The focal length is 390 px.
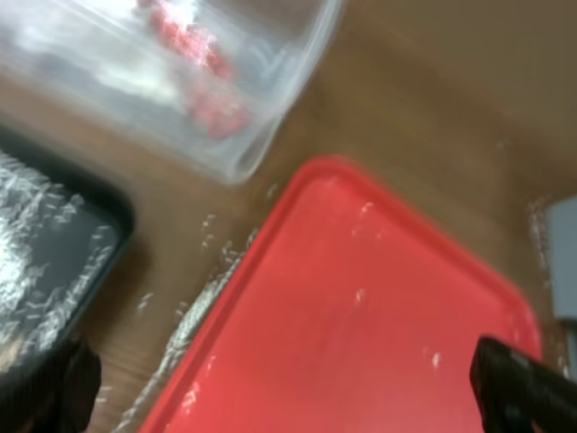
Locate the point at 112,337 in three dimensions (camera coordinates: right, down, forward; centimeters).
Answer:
(-11.2, 7.7, 24.4)

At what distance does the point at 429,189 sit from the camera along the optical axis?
429mm

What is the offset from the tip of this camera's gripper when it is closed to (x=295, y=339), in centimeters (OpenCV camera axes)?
(0.7, 5.9, 19.7)

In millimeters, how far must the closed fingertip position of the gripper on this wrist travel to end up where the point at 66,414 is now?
48

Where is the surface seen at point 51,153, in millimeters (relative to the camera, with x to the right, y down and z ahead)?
(-165, -44, 267)

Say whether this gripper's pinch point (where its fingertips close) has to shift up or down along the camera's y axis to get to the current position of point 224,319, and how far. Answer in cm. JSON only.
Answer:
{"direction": "down", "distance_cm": 3.9}

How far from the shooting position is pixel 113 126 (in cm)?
30.0

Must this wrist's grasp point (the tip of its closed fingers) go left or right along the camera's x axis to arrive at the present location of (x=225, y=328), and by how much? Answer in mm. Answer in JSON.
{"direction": "left", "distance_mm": 43}

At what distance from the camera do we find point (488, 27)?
1.646ft

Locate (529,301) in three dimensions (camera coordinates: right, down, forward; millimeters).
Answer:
(262, 92, 423)

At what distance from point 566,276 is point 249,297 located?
0.38 m

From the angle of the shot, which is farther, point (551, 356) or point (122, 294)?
point (551, 356)

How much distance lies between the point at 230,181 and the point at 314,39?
127mm

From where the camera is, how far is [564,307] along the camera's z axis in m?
0.43

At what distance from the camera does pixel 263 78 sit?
382 mm

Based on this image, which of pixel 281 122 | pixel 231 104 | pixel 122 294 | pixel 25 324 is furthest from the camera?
pixel 281 122

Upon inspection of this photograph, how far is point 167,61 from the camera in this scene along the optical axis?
12.62 inches

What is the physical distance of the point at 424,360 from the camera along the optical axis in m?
0.33

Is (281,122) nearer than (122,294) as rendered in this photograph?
No

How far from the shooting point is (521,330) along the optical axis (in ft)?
1.29

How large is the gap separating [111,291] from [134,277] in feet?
0.06

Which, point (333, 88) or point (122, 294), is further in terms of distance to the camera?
point (333, 88)

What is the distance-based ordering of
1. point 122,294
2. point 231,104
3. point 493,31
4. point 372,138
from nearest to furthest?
point 122,294 < point 231,104 < point 372,138 < point 493,31

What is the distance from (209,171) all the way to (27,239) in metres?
0.14

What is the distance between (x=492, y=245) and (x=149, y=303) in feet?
1.20

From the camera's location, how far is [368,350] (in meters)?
0.32

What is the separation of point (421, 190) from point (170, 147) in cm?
26.4
